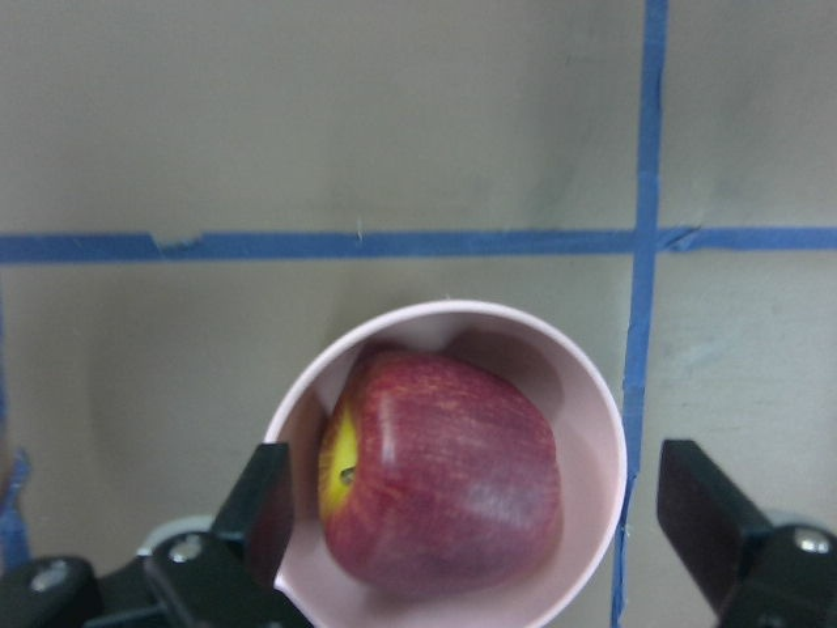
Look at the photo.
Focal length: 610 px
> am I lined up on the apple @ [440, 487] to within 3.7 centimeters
yes
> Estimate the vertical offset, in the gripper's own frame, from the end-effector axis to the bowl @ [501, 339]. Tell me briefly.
Nudge it 1.9 centimeters up.
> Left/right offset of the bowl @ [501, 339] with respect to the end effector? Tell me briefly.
My estimate is 1.2 centimeters to the right.
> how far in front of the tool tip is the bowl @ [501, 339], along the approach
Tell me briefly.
Approximately 5.3 centimeters.
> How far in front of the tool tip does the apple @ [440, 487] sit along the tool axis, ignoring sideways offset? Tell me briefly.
About 1.1 centimeters, forward only.
